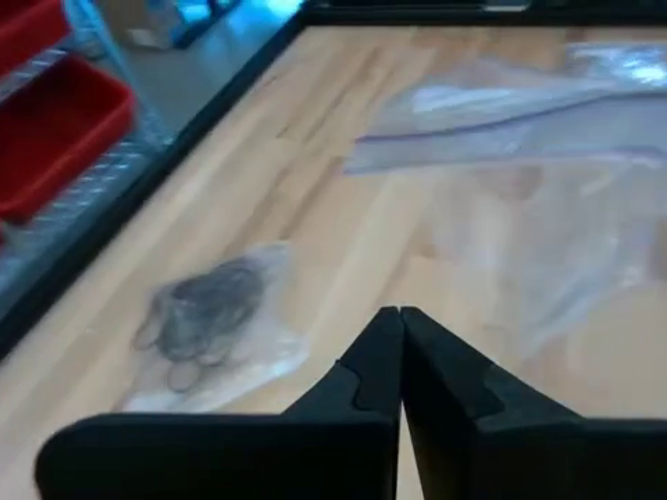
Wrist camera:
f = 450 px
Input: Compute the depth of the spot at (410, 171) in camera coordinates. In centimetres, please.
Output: The depth is 45.5 cm.
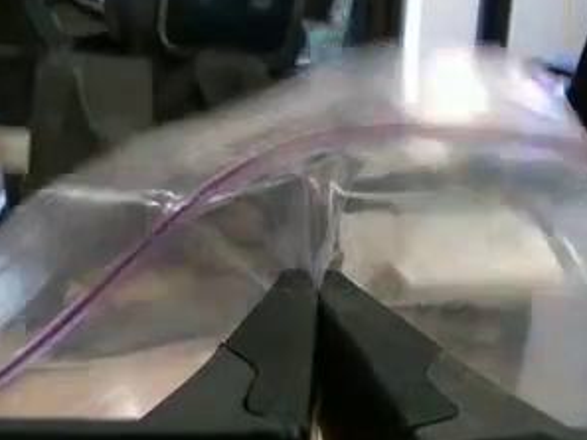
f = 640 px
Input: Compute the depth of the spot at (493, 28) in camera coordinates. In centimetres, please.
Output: The depth is 266.9 cm.
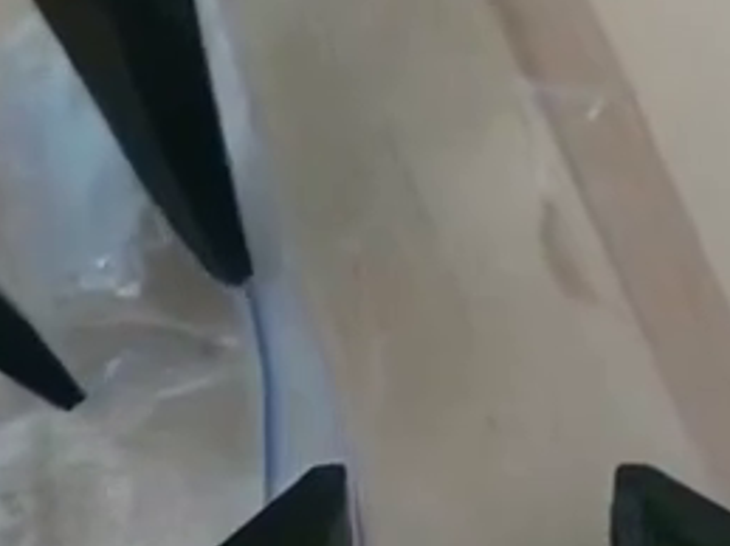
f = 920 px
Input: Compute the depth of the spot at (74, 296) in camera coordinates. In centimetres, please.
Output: The depth is 15.9 cm.
